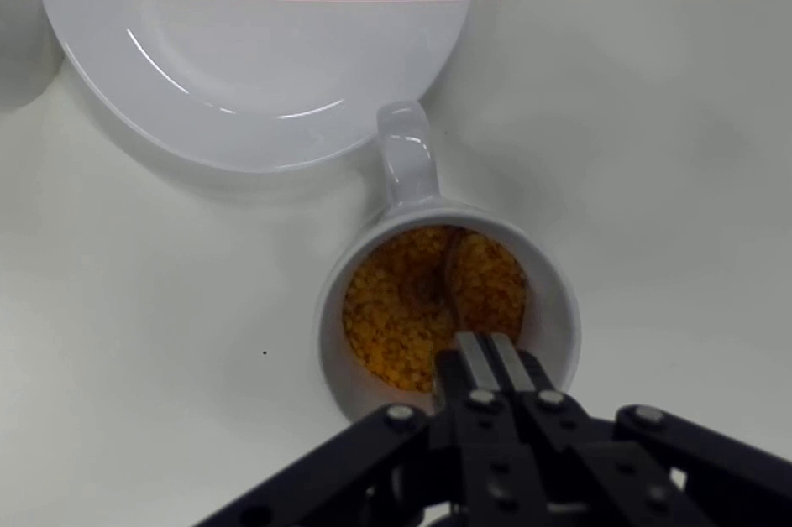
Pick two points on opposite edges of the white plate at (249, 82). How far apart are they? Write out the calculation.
Physical size ≈ 15.4 cm
Edges: (90, 86), (428, 86)
Apparent size = 428 - 90 = 338 px
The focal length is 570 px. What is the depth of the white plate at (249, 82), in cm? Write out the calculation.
Depth = focal length × physical size / apparent size = 570 × 15.4 / 338 = 26.0 cm
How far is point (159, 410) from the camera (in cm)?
31.2
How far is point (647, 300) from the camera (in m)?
0.289
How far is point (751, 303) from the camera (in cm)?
28.7
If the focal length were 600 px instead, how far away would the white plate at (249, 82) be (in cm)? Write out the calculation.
Depth = focal length × physical size / apparent size = 600 × 15.4 / 338 = 27.3 cm
